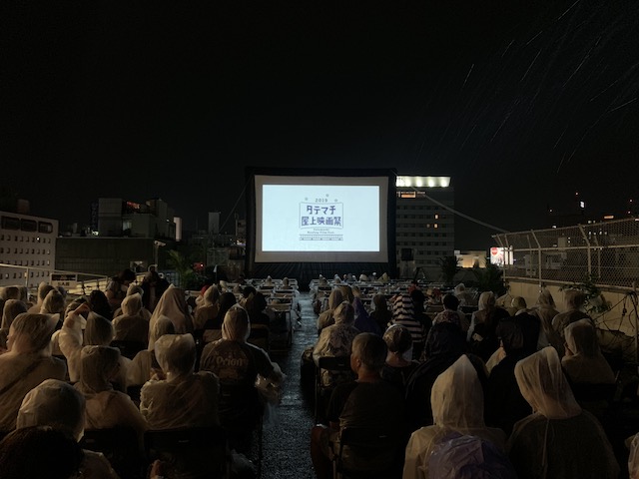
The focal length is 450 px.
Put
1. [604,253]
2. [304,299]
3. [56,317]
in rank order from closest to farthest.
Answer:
[56,317]
[604,253]
[304,299]

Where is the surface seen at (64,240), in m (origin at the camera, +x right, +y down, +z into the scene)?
(-20.73, 0.12, 36.50)

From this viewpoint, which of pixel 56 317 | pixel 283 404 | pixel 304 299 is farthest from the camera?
pixel 304 299

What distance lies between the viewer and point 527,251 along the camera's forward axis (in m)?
9.77

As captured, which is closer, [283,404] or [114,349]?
[114,349]

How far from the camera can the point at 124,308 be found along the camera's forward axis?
4.41m

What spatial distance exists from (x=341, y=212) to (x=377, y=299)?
9.01m

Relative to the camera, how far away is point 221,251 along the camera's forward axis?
92.3ft

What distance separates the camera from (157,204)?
52000mm

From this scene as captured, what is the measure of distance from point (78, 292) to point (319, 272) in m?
9.20

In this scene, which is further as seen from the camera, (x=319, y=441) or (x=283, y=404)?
(x=283, y=404)

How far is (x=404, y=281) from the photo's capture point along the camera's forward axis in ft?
44.5

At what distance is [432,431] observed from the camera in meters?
1.77

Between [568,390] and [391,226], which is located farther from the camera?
[391,226]

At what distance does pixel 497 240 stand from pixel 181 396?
33.5 ft

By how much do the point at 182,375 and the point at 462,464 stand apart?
5.15 ft

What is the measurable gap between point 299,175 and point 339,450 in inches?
522

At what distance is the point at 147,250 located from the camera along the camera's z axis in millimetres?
34812

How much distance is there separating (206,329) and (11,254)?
4391 centimetres

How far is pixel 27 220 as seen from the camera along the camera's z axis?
136 feet

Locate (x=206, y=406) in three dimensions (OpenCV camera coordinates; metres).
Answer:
(-0.58, 0.85, 2.29)

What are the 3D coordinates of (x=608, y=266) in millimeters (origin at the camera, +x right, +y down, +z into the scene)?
(4509, 428, 7008)

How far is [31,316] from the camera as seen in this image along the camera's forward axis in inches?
102
